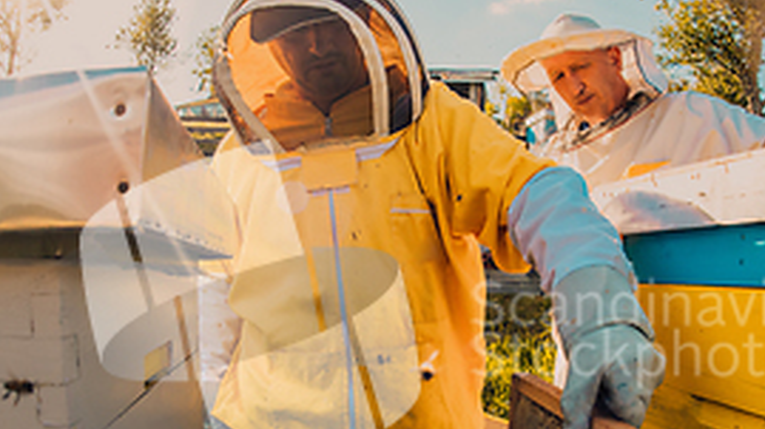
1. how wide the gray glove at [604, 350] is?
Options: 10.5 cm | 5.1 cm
10.5 cm
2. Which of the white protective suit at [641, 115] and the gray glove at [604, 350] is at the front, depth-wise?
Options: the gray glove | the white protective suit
the gray glove
